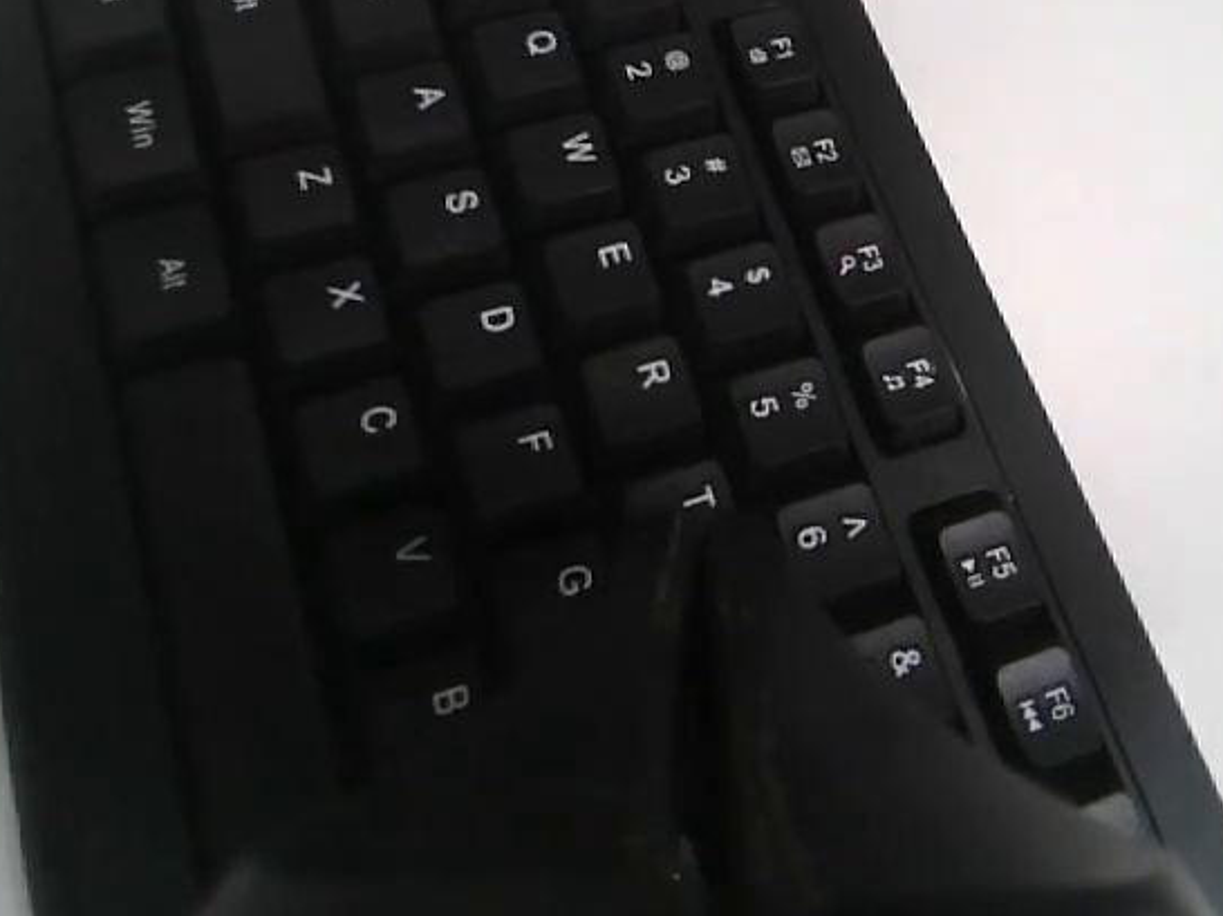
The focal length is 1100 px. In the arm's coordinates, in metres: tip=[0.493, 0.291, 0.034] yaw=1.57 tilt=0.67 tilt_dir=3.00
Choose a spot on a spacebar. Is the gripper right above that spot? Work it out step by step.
Spacebar: at (247, 695)
Going straight down, the gripper lands at: (669, 655)
Offset right in the image ≈ -0.051 m
Offset up in the image ≈ -0.005 m
Image right, in the arm's axes = (cos(yaw), sin(yaw)) = (cos(1.57), sin(1.57)) = (0.001, 1.000)
Image up, in the arm's axes = (-sin(yaw), cos(yaw)) = (-1.000, 0.001)
Move = offset right · image right + offset up · image up = -0.051 · (0.001, 1.000) + (-0.005) · (-1.000, 0.001) = (0.005, -0.051) m
Target = tip + move = (0.493, 0.291) + (0.005, -0.051) = (0.498, 0.240) m
Length of the move = √(0.005² + (-0.051)²) = 0.051 m
Lined up (within 0.02 m)? 0.051 ≥ 0.02, so no
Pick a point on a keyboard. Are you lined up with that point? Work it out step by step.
Keyboard: at (451, 220)
Going straight down, the gripper lands at: (669, 655)
Offset right in the image ≈ -0.032 m
Offset up in the image ≈ 0.060 m
Image right, in the arm's axes = (cos(yaw), sin(yaw)) = (cos(1.57), sin(1.57)) = (0.001, 1.000)
Image up, in the arm's axes = (-sin(yaw), cos(yaw)) = (-1.000, 0.001)
Move = offset right · image right + offset up · image up = -0.032 · (0.001, 1.000) + 0.060 · (-1.000, 0.001) = (-0.060, -0.032) m
Target = tip + move = (0.493, 0.291) + (-0.060, -0.032) = (0.433, 0.259) m
Length of the move = √((-0.060)² + (-0.032)²) = 0.068 m
Lined up (within 0.02 m)? 0.068 ≥ 0.02, so no
